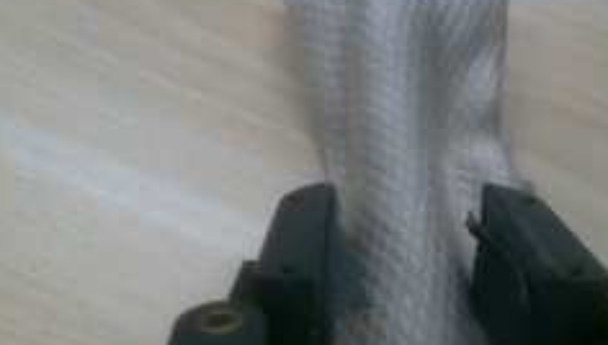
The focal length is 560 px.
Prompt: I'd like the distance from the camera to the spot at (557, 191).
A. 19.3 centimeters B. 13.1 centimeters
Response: B

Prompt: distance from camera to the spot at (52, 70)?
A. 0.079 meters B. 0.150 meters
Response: B

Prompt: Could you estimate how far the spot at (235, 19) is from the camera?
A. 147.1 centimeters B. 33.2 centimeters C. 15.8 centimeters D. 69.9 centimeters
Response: C

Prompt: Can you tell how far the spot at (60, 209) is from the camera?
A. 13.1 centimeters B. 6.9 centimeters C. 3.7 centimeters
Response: A

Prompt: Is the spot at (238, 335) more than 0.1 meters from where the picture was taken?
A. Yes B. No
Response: B

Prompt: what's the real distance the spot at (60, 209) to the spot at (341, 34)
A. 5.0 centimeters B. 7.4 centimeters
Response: B

